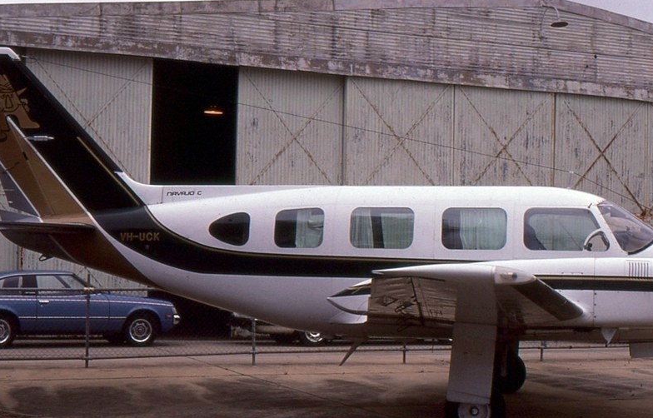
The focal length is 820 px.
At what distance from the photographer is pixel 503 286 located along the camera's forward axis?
773 centimetres

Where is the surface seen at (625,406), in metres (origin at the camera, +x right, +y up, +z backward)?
(4.16, -2.75, -11.03)

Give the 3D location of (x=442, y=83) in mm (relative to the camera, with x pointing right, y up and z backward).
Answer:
(3220, 3473, -22456)

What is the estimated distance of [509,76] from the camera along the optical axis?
22.8 meters

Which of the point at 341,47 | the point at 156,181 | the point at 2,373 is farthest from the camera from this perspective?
the point at 156,181

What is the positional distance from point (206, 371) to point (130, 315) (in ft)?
16.0

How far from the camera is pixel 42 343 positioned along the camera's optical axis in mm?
18890

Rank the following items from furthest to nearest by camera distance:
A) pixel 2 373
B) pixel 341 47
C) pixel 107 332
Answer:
pixel 341 47, pixel 107 332, pixel 2 373

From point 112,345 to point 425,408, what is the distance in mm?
10228

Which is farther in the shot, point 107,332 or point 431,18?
point 431,18

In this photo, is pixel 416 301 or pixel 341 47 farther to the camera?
pixel 341 47

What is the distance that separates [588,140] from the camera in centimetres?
2314

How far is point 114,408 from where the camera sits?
10774 millimetres

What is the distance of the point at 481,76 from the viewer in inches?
892

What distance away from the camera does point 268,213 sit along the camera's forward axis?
424 inches

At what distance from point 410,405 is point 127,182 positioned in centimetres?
498

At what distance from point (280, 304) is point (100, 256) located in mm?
2722

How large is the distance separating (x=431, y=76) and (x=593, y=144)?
5232mm

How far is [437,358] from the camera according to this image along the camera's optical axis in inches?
666

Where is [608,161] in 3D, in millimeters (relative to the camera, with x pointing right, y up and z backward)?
(8155, 1368, -23083)

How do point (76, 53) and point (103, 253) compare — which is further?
point (76, 53)

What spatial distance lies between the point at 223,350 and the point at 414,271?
11162 millimetres

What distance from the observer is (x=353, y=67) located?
22.0m
